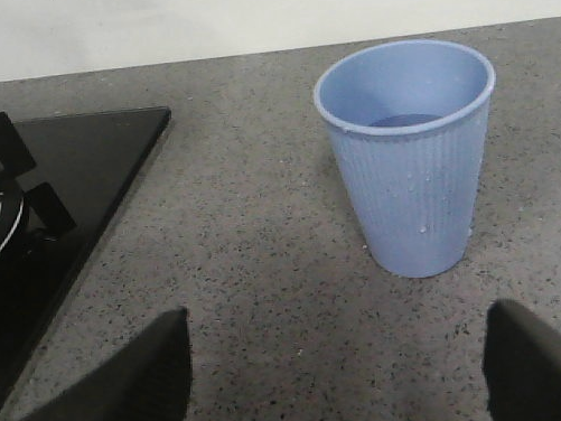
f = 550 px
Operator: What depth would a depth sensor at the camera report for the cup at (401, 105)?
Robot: 30.1 cm
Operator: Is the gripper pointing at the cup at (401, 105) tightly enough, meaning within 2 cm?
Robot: no
